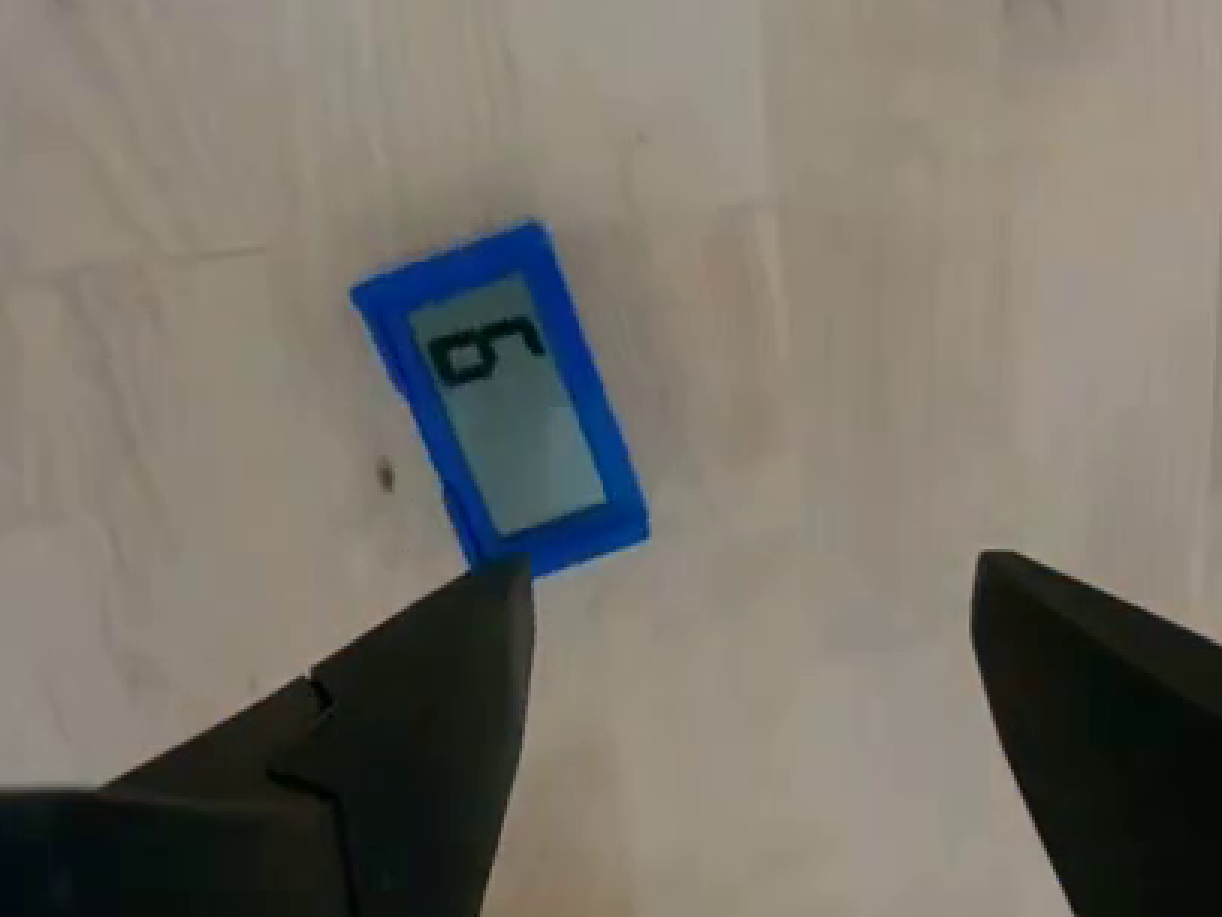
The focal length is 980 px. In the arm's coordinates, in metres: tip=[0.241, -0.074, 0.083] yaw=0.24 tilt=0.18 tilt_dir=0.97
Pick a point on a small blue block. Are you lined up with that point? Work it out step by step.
Small blue block: at (493, 402)
Where the gripper would land: (652, 420)
Error right in the picture ≈ -0.029 m
Error up in the picture ≈ 0.007 m
Picture right, in the arm's axes = (cos(yaw), sin(yaw)) = (cos(0.24), sin(0.24)) = (0.971, 0.238)
Picture up, in the arm's axes = (-sin(yaw), cos(yaw)) = (-0.238, 0.971)
Move = error right · picture right + error up · picture up = -0.029 · (0.971, 0.238) + 0.007 · (-0.238, 0.971) = (-0.030, 0.000) m
Target = tip + move = (0.241, -0.074) + (-0.030, 0.000) = (0.211, -0.074) m
Length of the move = √((-0.030)² + 0.000²) = 0.030 m
Lined up (within 0.02 m)? 0.030 ≥ 0.02, so no
